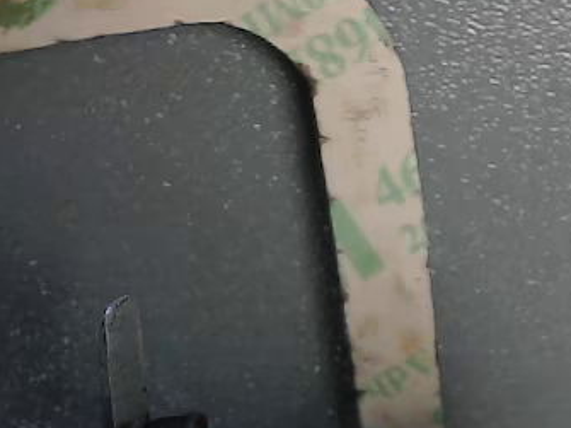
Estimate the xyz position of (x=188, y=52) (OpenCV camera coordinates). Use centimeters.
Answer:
(-1.1, -1.9, 13.7)

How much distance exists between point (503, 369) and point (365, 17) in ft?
0.173

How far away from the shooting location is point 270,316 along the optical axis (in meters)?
0.150

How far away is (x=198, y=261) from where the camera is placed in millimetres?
147

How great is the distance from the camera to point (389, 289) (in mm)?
143

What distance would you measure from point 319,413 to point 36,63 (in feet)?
0.195

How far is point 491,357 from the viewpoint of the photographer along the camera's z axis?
0.154 metres

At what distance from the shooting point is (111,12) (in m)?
0.130

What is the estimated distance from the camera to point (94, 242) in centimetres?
14.6

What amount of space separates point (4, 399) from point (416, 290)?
5.8 centimetres

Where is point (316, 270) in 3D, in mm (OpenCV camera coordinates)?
(4, 7, 148)

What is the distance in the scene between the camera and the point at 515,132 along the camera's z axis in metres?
0.142

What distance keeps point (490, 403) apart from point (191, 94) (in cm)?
5.8

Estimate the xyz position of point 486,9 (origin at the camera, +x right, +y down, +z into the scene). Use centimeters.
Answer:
(2.4, -2.4, 13.6)

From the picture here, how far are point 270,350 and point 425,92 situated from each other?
39mm

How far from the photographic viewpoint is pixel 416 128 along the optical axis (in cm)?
14.2

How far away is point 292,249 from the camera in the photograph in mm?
147

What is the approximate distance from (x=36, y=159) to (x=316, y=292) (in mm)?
39
